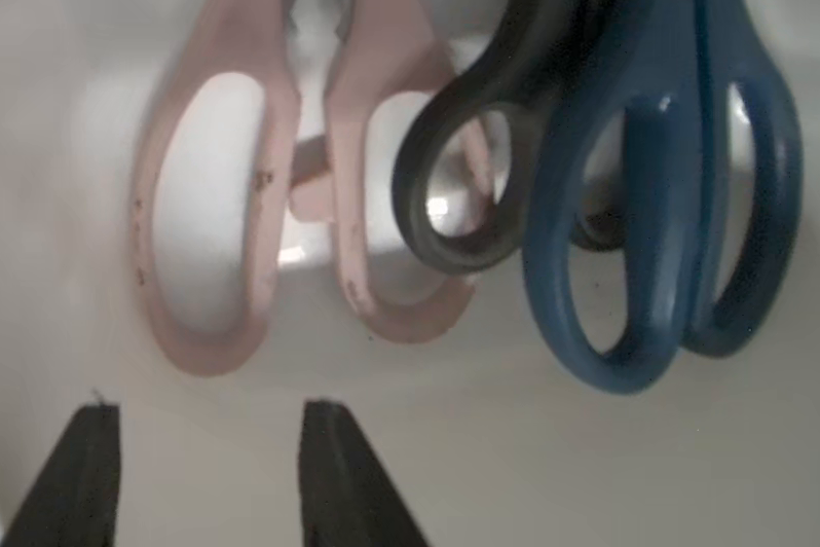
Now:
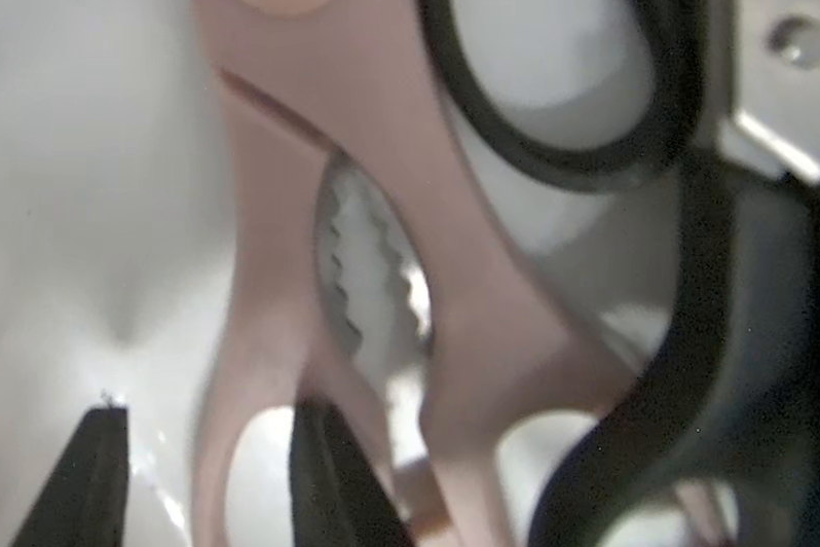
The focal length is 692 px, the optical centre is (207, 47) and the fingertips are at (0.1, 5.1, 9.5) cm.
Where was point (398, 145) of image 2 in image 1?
out of view
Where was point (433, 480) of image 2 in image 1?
[324, 142]
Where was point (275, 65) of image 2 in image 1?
out of view
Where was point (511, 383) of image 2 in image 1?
[391, 67]
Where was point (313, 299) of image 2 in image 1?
out of view
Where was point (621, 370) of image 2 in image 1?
[453, 72]
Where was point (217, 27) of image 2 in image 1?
out of view
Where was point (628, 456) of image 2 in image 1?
[465, 89]
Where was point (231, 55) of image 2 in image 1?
out of view
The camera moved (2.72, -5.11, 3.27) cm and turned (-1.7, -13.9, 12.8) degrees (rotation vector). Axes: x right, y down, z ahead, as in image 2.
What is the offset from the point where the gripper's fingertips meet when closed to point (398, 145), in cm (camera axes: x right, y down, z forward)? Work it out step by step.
Match in image 1: out of view, so can't triangulate
Depth ≈ 8.6 cm
Right of the camera = (x - centre x) * depth / focal length = (398 - 207) * 8.6 / 692 = 2.4 cm
Down from the camera = (y - centre y) * depth / focal length = (145 - 47) * 8.6 / 692 = 1.2 cm
From the fingertips = (right, down, depth) - fingertips = (2.4, 1.2, 8.6) - (0.1, 5.1, 9.5) = (2.3, -3.9, -0.9) cm
Is that point where the fingertips would close? no
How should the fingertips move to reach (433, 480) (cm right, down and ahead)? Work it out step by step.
Match in image 1: (324, 142)
Lens distortion: small
Without the rotation = (324, 142) rotated by (1.7, 13.9, -12.8) degrees = (524, 78)
Shift in y = 78 - 480 = -402 px
Pixels from centre = 78 - 47 = 31 px
Depth = (focal length * move down - pixels from centre * move ahead) / shift = (692 * (-5.11) - 31 * 3.27) / (-402) = (-3536.12 - 101.37) / (-402) = -3637.49 / (-402) = 9.0 cm
Right of the camera ≈ 3.0 cm
Down from the camera ≈ 5.3 cm
From the fingertips = (right, down, depth) - fingertips = (3.0, 5.3, 9.0) - (0.1, 5.1, 9.5) = (2.9, 0.2, -0.5) cm
Is that point where the fingertips would close? maybe
